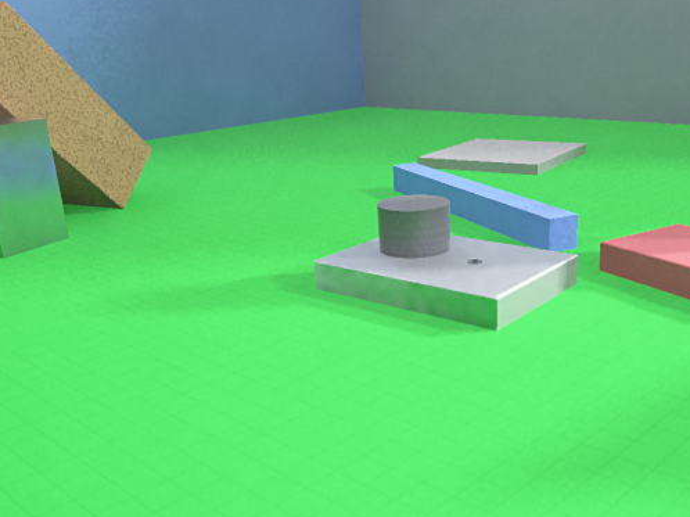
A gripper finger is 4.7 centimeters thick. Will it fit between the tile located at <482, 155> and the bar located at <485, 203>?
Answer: yes
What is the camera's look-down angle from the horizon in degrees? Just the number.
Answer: 16
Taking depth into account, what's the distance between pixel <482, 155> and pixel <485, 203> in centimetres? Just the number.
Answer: 18.7
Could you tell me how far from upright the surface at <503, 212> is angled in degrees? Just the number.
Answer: 1
